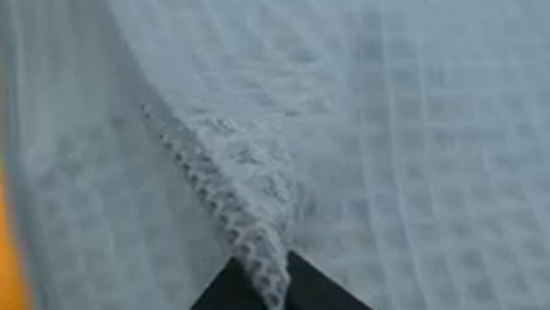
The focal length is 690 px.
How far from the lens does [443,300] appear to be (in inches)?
5.53

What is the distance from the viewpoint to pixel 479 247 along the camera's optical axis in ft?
0.484

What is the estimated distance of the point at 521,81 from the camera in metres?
0.168

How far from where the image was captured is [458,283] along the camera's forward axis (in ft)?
0.468

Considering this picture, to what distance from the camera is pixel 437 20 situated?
173mm

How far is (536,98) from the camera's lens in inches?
6.54

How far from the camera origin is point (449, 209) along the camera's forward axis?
151mm

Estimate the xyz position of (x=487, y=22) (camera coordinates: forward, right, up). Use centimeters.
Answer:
(17.5, 5.1, 3.3)

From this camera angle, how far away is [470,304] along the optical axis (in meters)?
0.141

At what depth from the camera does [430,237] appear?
0.482 ft
